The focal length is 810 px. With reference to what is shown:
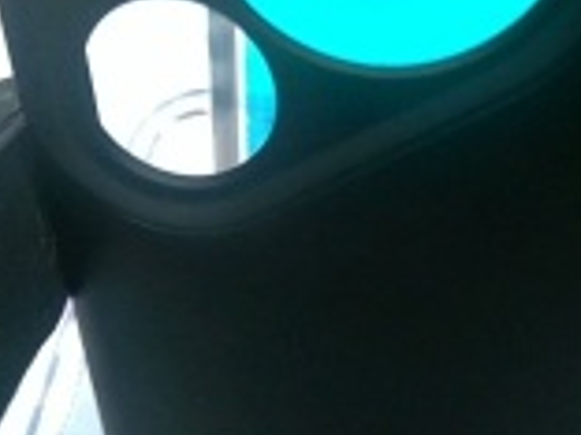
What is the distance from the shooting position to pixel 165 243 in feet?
0.282

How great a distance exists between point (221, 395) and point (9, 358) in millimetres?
23

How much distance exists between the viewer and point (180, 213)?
8.4 centimetres

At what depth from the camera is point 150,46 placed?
0.698 ft

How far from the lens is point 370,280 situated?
0.084 metres

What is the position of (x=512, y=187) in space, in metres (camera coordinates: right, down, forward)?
(0.021, -0.003, 0.077)

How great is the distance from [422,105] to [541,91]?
0.011 metres

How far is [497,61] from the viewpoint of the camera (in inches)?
2.83

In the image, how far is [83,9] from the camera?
0.250 feet

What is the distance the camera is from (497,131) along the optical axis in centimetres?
7.4

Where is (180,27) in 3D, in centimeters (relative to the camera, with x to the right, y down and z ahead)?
(-2.9, -5.1, 21.4)

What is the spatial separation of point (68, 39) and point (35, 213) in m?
0.020

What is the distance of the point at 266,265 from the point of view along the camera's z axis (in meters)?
0.085

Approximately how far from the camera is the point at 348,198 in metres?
0.080

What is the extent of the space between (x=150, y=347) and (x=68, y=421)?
92 mm

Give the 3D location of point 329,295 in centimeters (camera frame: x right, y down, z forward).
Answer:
(0.4, 0.8, 8.6)

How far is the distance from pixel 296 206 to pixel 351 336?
0.016m
